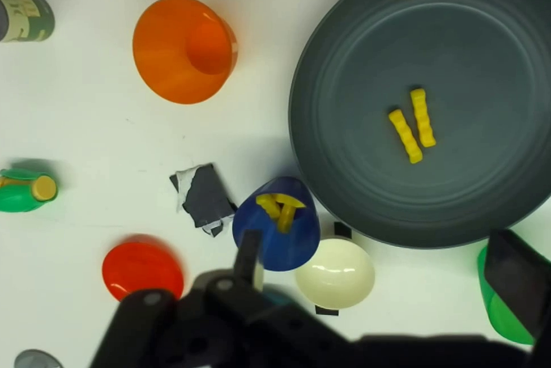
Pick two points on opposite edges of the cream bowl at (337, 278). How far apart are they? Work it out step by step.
Real span ≈ 8.0 cm
Edges: (303, 295), (364, 249)
Apparent span = √((364 - 303)² + (295 - 249)²) = 76 px
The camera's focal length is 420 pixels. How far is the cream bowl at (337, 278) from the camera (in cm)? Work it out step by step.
Distance from the camera = focal length · real span / apparent span = 420 · 8.0 / 76 = 44.2 cm
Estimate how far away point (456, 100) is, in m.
0.371
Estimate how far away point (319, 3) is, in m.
0.363
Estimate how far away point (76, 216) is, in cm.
47.1
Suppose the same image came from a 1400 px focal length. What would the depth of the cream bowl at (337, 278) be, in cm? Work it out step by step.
Distance from the camera = focal length · real span / apparent span = 1400 · 8.0 / 76 = 147.4 cm
